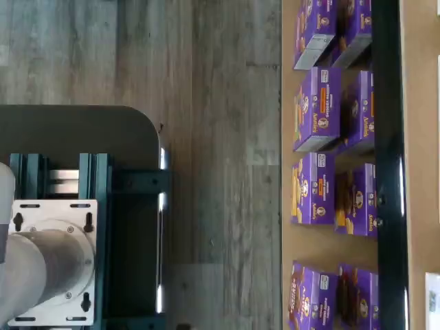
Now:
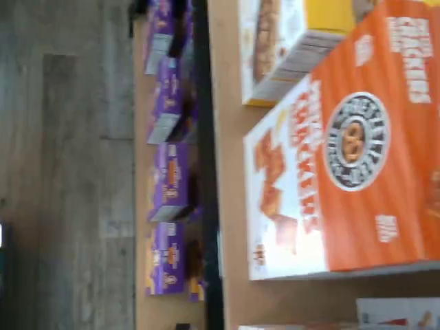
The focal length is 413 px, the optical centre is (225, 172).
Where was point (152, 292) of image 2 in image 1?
[300, 221]
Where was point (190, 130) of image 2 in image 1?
[343, 53]
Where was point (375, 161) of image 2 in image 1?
out of view
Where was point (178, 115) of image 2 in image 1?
[330, 36]
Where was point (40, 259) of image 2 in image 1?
[194, 182]
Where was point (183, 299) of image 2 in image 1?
[329, 230]
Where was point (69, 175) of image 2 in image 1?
[217, 103]
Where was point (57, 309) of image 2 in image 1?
[210, 227]
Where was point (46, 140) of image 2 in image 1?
[197, 69]
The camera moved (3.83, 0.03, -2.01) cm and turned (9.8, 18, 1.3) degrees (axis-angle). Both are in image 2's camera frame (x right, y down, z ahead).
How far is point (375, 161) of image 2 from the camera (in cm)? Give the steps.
Same point in image 1: out of view, so can't triangulate
Depth by eye ≈ 21.8 cm
